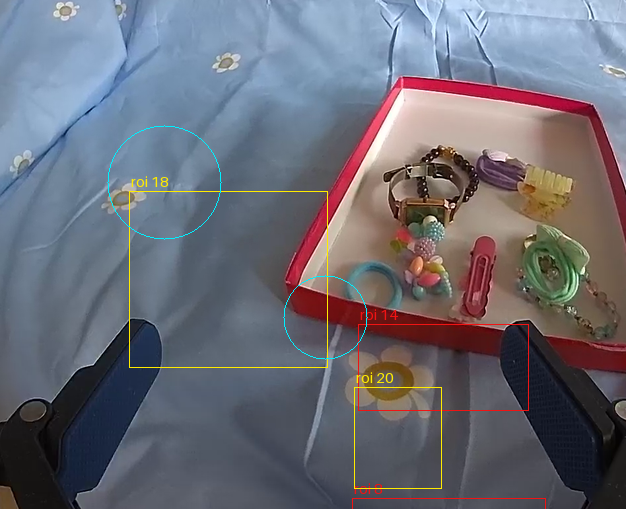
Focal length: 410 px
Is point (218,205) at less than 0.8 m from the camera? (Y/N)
Y
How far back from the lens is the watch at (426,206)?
0.259 m
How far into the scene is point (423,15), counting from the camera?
0.501 m
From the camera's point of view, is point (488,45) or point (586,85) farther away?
point (488,45)
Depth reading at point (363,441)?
0.186 m
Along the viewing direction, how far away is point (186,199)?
0.370 m
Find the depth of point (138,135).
0.480 m
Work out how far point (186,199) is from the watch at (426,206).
0.224 m
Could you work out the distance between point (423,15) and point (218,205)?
0.414 m
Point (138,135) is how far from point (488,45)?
0.501 m
